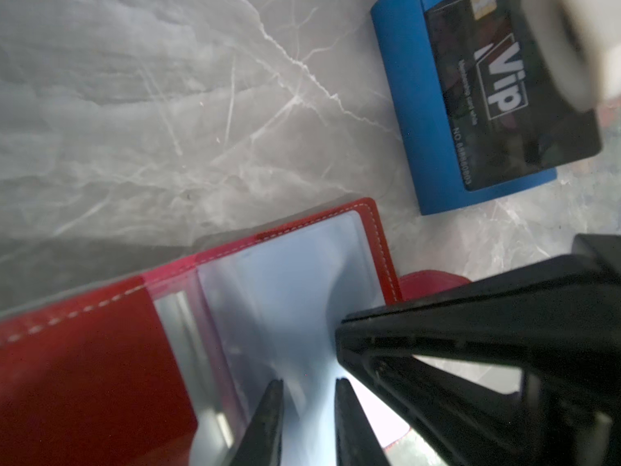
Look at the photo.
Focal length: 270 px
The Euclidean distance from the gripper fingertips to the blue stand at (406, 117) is 12.9 cm.
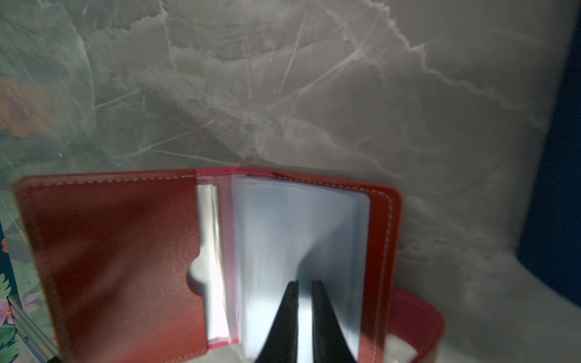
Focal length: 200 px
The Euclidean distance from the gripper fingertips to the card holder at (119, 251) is 8.5 cm.
